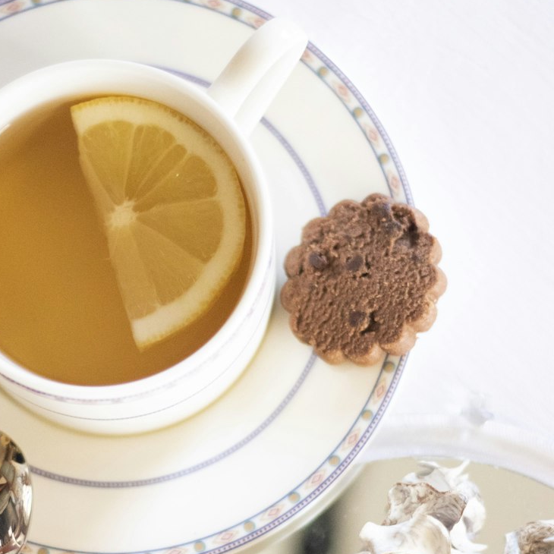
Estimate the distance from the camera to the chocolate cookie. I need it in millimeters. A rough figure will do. 357
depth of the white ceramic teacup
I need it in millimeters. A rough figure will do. 325
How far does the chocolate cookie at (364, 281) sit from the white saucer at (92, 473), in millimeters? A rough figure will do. 87
